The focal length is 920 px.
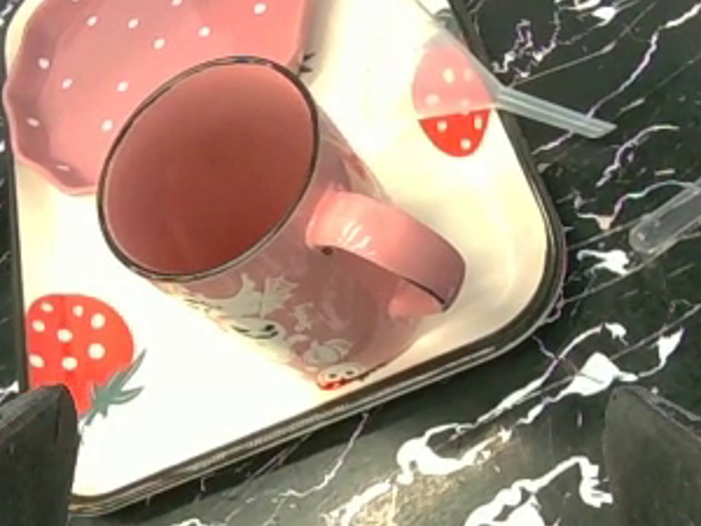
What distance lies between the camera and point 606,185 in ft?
1.26

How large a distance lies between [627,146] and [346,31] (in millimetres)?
162

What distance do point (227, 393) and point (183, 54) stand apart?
20.0 centimetres

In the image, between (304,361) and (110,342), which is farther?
(110,342)

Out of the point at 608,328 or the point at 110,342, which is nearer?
the point at 608,328

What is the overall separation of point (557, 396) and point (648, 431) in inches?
9.14

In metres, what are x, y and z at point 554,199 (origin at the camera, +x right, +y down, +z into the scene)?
(0.087, -0.027, 0.390)

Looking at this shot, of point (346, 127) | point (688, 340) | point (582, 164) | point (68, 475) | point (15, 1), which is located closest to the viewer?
point (68, 475)

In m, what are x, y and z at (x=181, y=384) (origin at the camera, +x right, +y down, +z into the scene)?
(-0.078, 0.056, 0.420)

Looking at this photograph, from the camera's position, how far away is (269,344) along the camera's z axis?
34.5cm

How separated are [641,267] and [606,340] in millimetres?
33

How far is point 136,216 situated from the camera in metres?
0.33

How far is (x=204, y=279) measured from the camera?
0.29 metres

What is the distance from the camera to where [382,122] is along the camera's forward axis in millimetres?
440

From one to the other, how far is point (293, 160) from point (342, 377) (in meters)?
0.10

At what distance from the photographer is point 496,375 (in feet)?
1.21

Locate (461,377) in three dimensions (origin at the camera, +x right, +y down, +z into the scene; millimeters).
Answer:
(45, 47, 373)

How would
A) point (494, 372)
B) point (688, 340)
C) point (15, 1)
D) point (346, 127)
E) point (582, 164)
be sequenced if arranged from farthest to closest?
point (15, 1)
point (346, 127)
point (582, 164)
point (494, 372)
point (688, 340)

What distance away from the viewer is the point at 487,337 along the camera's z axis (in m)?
0.36

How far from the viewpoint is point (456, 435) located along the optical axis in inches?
14.31

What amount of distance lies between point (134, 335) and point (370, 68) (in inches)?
6.90

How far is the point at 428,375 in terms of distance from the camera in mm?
360

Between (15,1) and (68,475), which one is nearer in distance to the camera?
(68,475)
